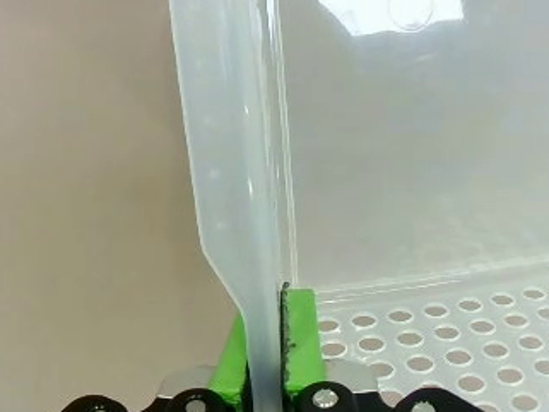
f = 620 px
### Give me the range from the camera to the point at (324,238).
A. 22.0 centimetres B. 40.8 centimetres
A.

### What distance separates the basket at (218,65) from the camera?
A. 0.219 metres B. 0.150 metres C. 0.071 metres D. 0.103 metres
D.

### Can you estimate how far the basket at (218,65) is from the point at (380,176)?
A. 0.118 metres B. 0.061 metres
A.

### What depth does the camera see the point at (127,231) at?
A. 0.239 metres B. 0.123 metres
A.

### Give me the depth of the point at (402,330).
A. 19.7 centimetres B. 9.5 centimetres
A.

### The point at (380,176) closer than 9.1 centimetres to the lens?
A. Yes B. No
B.

